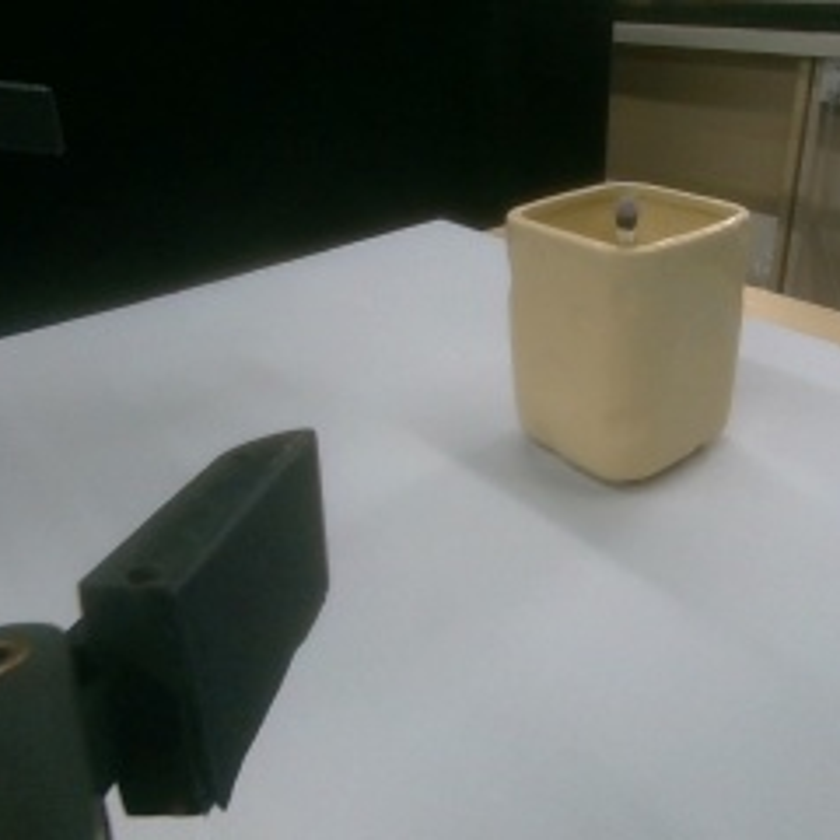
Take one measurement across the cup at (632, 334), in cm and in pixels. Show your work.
Physical size: about 9.9 cm
Edges: (512, 334), (740, 334)
Size in the image = 740 - 512 = 228 px
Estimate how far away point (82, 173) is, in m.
0.732
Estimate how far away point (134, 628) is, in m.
0.064
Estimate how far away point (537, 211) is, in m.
0.334
